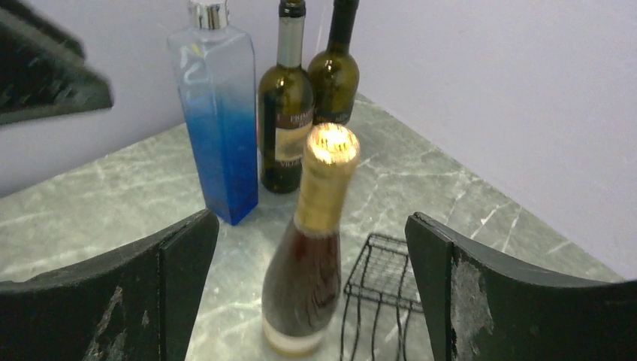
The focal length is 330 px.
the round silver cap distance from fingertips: 22 centimetres.
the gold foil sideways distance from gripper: Right: 1 centimetre.
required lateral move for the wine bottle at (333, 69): Right.
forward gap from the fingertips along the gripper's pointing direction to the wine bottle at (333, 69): 30 centimetres.
